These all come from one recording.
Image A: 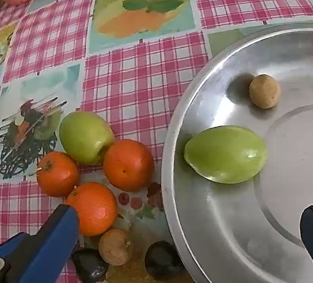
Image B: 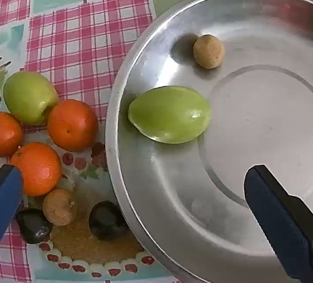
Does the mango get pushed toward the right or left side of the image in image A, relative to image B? Right.
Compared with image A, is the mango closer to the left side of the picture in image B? Yes.
